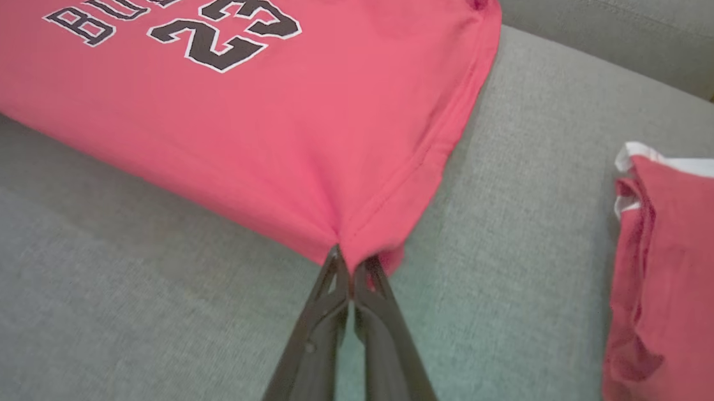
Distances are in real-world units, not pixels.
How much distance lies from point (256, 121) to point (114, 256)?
107mm

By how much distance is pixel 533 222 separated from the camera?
0.584 ft

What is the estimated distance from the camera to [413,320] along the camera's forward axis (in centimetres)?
15.2

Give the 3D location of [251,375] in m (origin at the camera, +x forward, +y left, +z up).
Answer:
(0.141, 0.050, -0.083)

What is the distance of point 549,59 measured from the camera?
0.258 m

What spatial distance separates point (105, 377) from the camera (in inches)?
5.52

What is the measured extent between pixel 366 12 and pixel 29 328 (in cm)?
28.5

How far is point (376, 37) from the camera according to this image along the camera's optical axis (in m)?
0.221

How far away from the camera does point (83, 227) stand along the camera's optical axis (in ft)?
0.557

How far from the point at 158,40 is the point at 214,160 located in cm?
11.9

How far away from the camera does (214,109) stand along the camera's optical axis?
177 millimetres

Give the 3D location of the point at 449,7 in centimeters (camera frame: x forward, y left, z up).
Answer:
(24.2, -6.8, 14.1)

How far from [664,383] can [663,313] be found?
0.099ft

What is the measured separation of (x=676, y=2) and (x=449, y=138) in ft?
1.267

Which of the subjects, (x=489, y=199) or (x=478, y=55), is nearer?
(x=489, y=199)

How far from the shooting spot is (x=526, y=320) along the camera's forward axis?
15.5cm

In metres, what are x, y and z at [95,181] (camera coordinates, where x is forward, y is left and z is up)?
(0.181, 0.156, 0.012)

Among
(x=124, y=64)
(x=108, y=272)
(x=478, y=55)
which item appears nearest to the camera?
(x=108, y=272)

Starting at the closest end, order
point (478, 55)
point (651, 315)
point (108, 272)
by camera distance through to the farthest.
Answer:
point (651, 315) → point (108, 272) → point (478, 55)

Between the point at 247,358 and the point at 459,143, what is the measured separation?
0.561ft

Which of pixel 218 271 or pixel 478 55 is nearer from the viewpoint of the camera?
pixel 218 271

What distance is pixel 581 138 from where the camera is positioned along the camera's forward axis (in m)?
0.210
